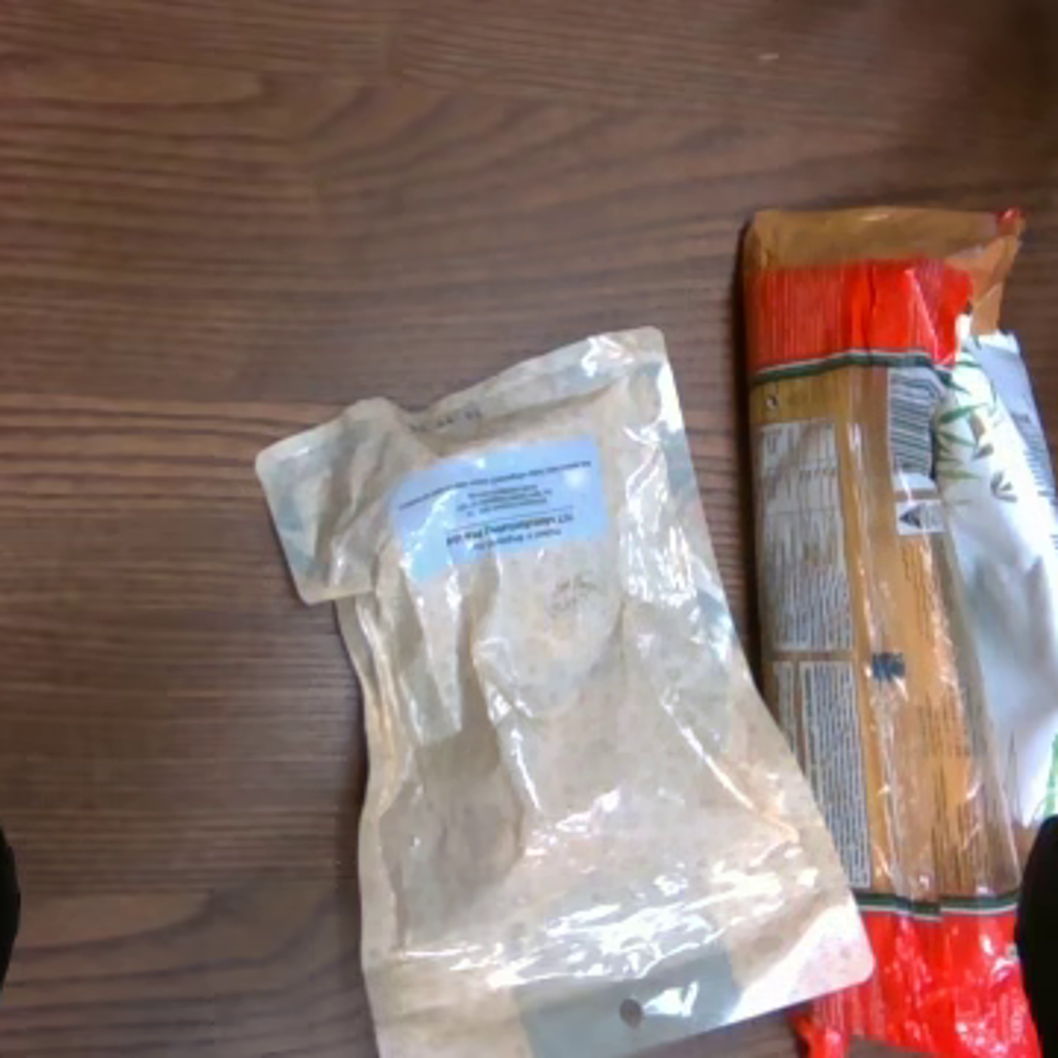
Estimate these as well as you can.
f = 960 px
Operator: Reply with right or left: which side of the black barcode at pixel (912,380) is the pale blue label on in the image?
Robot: left
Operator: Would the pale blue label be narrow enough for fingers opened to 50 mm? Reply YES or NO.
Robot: YES
